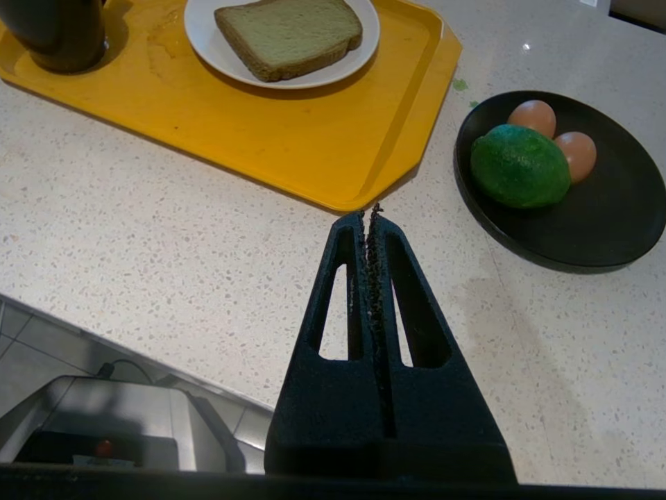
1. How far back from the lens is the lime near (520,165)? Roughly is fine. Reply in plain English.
Estimated at 36 cm.
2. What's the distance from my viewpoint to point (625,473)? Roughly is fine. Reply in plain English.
I'd say 32 cm.
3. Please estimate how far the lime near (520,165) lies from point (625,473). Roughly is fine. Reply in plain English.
I get 24 cm.
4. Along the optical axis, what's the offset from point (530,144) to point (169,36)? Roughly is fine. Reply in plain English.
That's about 9 cm.
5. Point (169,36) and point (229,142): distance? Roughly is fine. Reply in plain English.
Roughly 15 cm in a straight line.
